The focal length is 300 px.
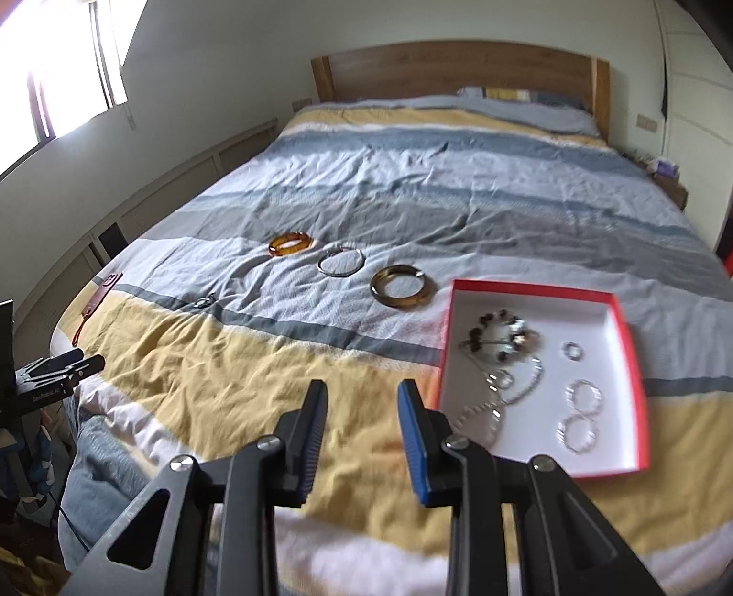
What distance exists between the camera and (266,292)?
1.341ft

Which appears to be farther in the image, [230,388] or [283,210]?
[283,210]

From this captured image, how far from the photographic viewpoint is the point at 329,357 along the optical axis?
0.31m

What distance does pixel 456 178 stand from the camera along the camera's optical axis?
2.064ft

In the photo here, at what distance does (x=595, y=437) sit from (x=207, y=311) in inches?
20.31

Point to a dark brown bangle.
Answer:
[404,287]

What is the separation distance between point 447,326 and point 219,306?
327 mm

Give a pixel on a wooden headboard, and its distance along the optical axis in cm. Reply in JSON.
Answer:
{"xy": [462, 69], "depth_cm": 122.2}

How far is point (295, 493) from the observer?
5.9 cm

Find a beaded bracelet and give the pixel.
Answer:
(503, 333)

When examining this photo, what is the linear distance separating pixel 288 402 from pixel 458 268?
277 millimetres

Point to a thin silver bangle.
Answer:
[341, 262]

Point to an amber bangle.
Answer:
(292, 243)

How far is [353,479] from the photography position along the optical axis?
8.17 inches

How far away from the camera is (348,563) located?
0.16 metres

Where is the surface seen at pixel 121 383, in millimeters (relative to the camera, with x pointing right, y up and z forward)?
(-368, -123, 311)

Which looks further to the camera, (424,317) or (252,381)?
(424,317)

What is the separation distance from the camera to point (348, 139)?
3.514ft

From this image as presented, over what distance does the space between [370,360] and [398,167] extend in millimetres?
602

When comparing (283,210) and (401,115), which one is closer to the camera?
(283,210)

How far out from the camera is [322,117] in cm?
130.9

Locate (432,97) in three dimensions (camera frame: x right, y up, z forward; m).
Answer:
(0.341, 1.036, 1.229)
